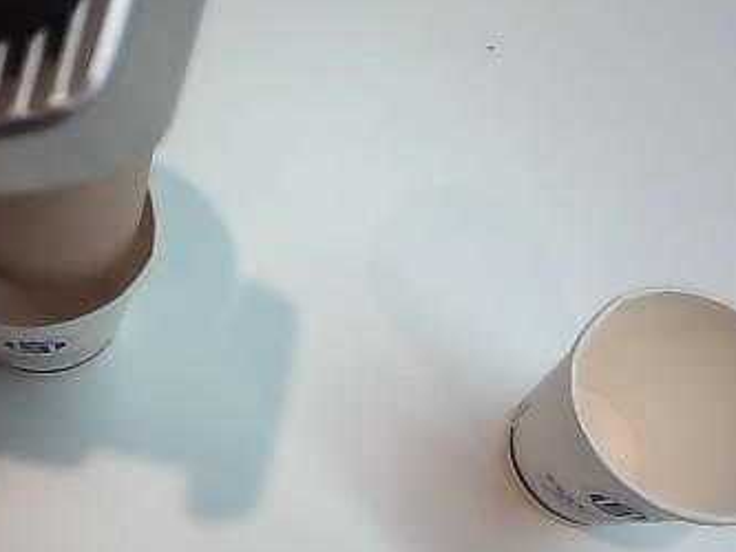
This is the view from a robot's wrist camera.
Prompt: between pixel <699, 341> and pixel <328, 100> which is further from camera
Tell me briefly.
Response: Of pixel <699, 341> and pixel <328, 100>, the more distant from the viewpoint is pixel <328, 100>.

Prompt: How long would a straight line from pixel <334, 495> to pixel <328, 100> be in centimetres? Tell me briefly.
Response: The segment joining pixel <334, 495> and pixel <328, 100> has a length of 16.4cm.

Prompt: 20cm — is pixel <193, 104> closer than that to the camera? Answer yes or no.
Response: No.

